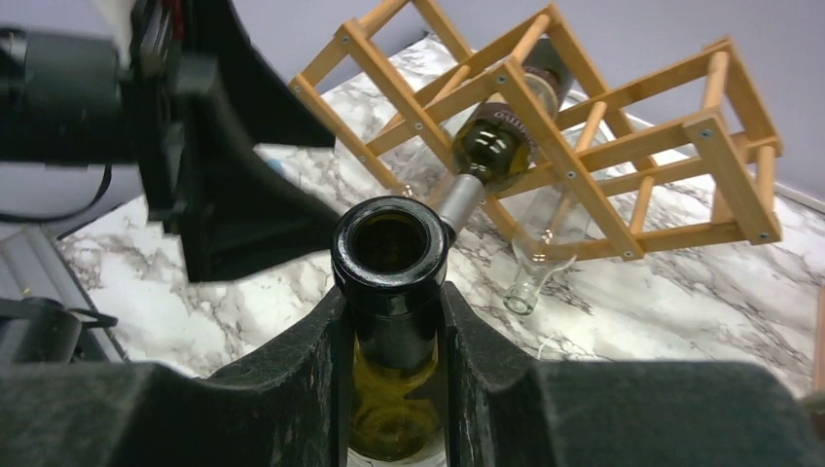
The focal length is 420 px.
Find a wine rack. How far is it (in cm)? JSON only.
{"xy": [488, 73], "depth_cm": 34.1}
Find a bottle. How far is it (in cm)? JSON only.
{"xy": [390, 245], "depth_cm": 11.8}
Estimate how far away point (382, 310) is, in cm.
10.4
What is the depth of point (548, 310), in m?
0.464
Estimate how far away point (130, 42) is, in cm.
14.9
